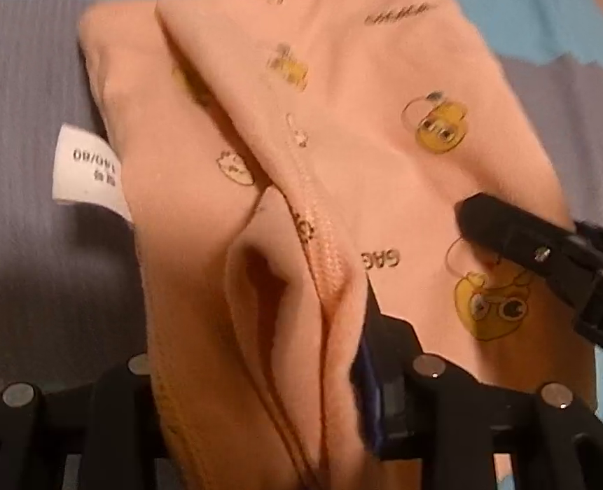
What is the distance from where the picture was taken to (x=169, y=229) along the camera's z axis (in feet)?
0.343

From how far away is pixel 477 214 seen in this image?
0.154 meters

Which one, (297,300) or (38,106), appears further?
(38,106)

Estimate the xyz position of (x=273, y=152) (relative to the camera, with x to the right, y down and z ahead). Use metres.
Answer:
(-0.007, -0.024, 0.109)

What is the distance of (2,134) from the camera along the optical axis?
12.3 centimetres

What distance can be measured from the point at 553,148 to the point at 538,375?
0.204 metres

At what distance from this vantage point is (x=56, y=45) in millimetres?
142

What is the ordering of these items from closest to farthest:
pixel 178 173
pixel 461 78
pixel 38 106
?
pixel 178 173 < pixel 38 106 < pixel 461 78

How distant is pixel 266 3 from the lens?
174 mm

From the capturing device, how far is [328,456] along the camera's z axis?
0.084m

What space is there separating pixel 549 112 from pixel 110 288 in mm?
332

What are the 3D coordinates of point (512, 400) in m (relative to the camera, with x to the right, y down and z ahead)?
(0.043, 0.034, 0.077)

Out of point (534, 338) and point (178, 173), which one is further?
point (534, 338)

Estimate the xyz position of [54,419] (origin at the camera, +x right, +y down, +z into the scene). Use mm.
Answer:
(-47, 36, 70)

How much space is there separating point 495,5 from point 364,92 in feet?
0.906

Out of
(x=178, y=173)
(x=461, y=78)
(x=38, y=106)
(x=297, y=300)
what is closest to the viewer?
(x=297, y=300)

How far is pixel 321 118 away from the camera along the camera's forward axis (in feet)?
0.527

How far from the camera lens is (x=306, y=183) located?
0.346 feet

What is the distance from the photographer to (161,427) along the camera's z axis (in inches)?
3.04

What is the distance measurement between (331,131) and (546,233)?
88 millimetres

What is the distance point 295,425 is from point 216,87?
0.095m

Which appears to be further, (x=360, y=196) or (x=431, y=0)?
(x=431, y=0)

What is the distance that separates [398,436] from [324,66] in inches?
5.94
